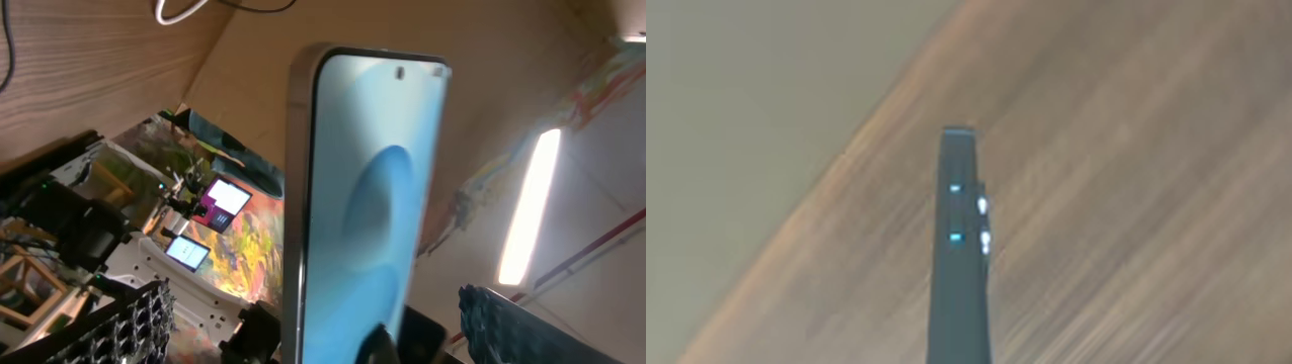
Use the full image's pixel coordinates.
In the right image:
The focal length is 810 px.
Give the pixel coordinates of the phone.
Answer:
(958,335)

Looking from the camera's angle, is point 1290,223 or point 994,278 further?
point 994,278

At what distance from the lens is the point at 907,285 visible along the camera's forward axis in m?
0.518

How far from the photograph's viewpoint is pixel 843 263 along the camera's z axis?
0.558 meters

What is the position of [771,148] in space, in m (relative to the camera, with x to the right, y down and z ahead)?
(-0.137, -0.022, 0.567)

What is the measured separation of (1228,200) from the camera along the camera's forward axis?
41.5cm

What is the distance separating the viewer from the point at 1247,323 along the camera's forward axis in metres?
0.385

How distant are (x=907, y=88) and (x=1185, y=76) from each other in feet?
0.684

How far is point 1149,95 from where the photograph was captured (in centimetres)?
46.7

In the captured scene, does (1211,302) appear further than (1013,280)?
No

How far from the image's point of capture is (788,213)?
608 millimetres

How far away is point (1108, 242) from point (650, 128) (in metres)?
0.292

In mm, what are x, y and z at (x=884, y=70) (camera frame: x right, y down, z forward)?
(-60, -76, 581)

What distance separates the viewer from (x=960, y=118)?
0.545 m

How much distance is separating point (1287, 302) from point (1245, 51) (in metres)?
0.141

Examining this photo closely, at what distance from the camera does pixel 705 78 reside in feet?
1.681

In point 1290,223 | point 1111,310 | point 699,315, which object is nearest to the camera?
point 1290,223

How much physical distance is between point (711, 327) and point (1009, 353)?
0.903 feet
